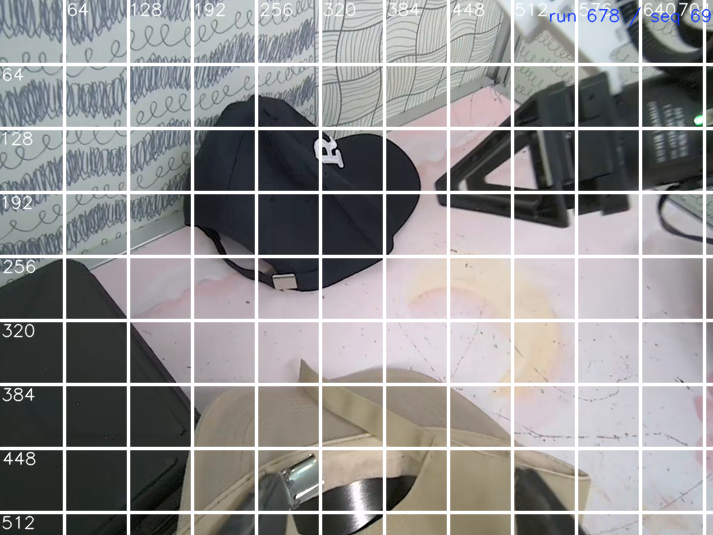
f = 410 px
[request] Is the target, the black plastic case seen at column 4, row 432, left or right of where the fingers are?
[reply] left
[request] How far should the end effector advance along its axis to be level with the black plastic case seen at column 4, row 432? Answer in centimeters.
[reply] 9.6
